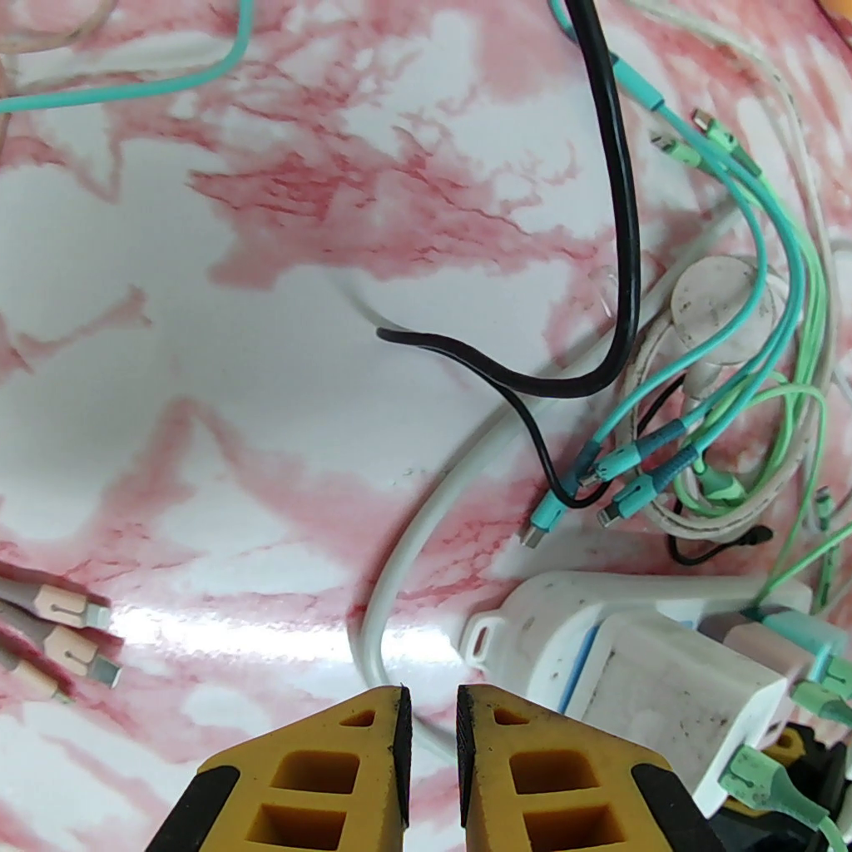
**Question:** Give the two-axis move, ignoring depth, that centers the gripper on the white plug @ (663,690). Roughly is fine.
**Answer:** I'd say 7cm right and 4cm down.

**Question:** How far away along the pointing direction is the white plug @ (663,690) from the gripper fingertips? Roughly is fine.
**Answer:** Approx. 2cm.

